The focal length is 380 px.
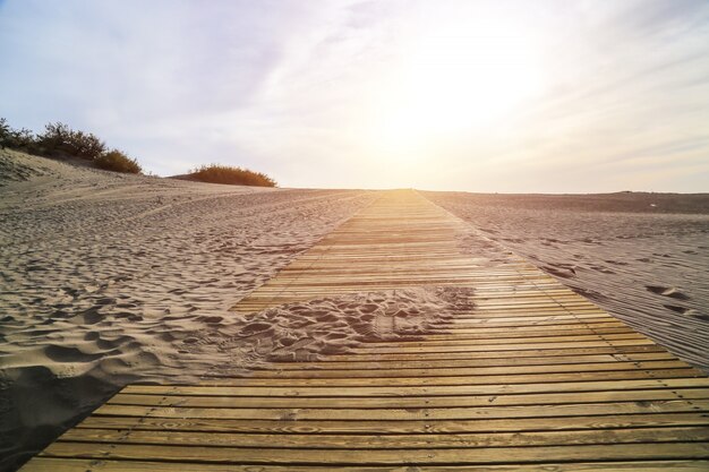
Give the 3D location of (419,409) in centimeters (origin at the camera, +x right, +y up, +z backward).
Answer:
(37, -97, -215)

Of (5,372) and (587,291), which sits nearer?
(5,372)

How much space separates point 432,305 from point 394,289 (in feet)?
2.35

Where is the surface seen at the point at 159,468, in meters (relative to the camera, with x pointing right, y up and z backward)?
(-0.92, -1.10, -1.81)

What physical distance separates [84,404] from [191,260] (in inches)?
183

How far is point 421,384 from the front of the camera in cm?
241

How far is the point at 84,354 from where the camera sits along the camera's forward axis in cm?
317

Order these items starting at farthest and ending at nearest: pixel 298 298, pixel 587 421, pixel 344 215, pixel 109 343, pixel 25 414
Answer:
pixel 344 215 > pixel 298 298 > pixel 109 343 > pixel 25 414 > pixel 587 421

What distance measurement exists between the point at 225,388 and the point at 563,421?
1986mm

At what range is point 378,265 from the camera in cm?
563

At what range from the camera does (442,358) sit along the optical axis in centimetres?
273

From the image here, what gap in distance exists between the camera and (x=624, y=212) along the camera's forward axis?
16.7 metres

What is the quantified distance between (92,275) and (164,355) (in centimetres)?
379

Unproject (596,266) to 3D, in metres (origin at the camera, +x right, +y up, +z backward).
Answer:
(4.09, -0.52, -6.47)

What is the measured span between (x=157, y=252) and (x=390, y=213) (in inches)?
270

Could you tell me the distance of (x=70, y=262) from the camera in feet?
22.2

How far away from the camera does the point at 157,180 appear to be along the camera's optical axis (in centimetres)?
2078

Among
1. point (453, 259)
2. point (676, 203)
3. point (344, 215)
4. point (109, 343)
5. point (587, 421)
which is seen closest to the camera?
point (587, 421)

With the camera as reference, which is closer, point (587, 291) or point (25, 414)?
point (25, 414)

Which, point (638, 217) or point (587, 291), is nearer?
point (587, 291)

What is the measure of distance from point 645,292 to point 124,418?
232 inches

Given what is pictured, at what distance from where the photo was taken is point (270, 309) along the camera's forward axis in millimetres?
4008

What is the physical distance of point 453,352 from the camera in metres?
2.81
